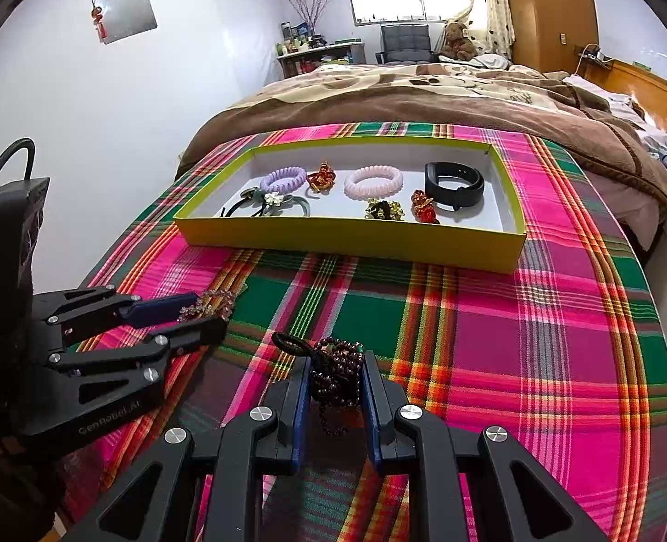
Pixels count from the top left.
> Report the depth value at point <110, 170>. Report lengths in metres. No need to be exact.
1.05
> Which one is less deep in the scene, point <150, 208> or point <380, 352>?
point <380, 352>
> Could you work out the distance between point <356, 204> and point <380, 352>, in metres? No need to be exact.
0.14
